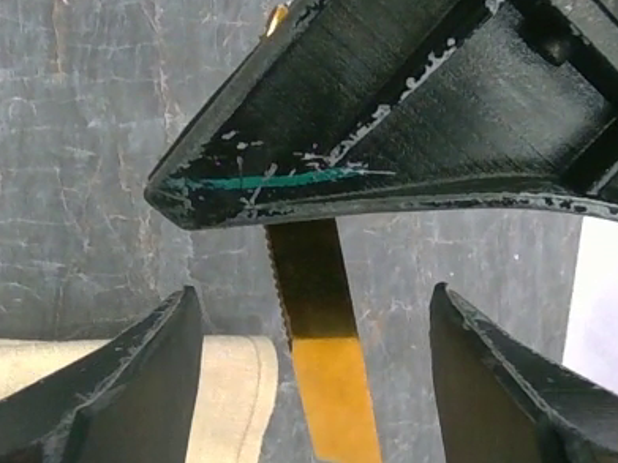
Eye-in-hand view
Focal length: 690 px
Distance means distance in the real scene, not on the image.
The distance separating the point at <585, 236> and the point at <615, 158> is roughly 58 cm.
Measured in 3D, the distance from the point at <70, 94> to the point at <332, 261> is 17 cm.
The image puts the point at <280, 60> at a depth of 12 cm.
The estimated depth of the point at <332, 261> from the camera is 15 cm.
Along the camera's viewing axis, the point at <585, 236> is 66 cm out.
